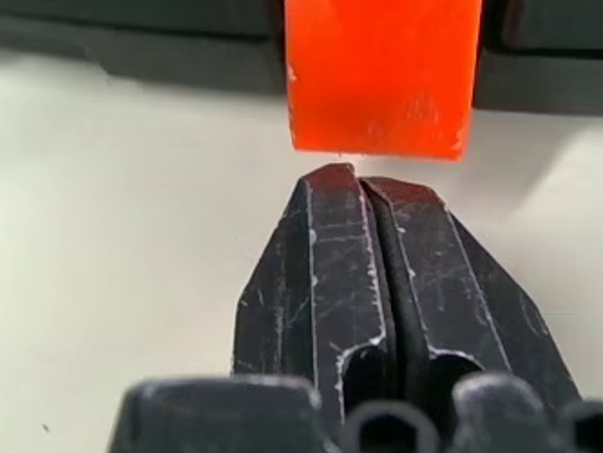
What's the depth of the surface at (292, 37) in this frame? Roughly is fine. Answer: 10 cm
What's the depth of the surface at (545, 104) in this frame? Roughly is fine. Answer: 12 cm
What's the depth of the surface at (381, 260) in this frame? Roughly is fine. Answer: 8 cm
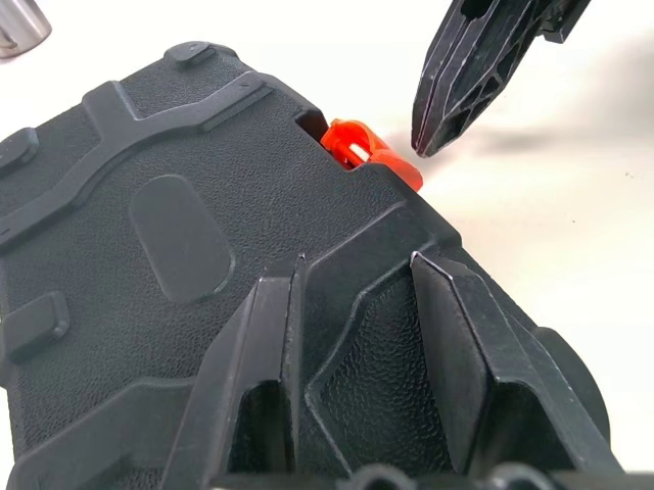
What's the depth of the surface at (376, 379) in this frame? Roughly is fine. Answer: 9 cm
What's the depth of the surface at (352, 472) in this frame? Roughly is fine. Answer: 8 cm
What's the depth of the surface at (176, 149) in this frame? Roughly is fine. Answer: 15 cm
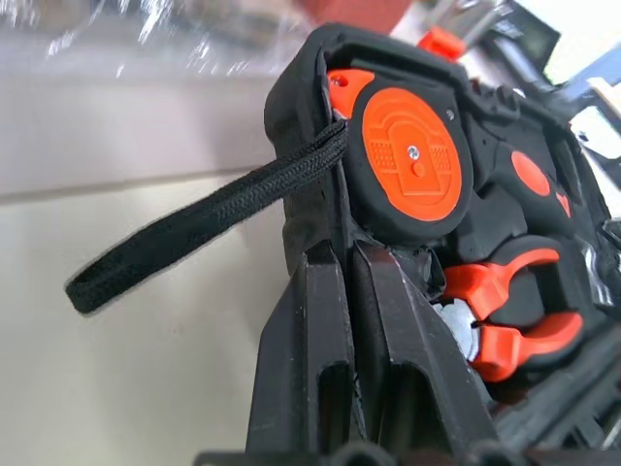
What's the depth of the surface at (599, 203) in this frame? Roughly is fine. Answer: 20 cm
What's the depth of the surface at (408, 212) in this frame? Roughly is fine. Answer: 11 cm
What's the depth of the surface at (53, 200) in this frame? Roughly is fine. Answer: 12 cm
